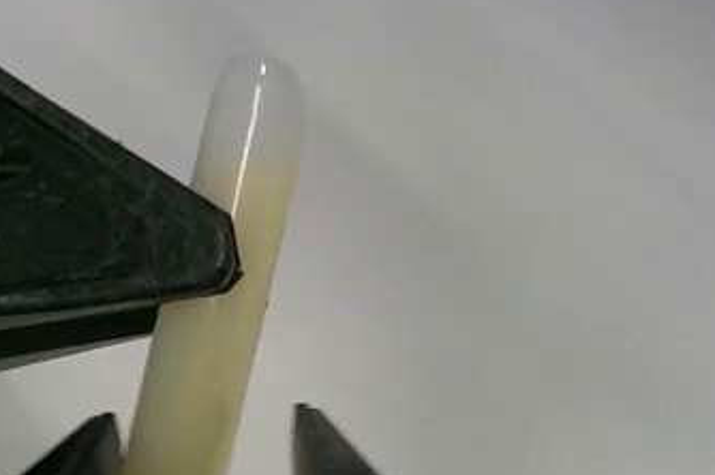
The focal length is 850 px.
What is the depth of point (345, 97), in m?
0.453
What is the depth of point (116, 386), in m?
0.409
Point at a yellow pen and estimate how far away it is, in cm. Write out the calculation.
Position in the image: (204, 341)
Edges: (149, 353), (249, 377)
Size in pixels = sqrt((249 - 149)^2 + (377 - 353)^2) = 103 px
Actual size ≈ 1.7 cm
Distance from the camera = focal length * actual size / size in pixels = 850 * 1.7 / 103 = 14.0 cm
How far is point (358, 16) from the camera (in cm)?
47.4
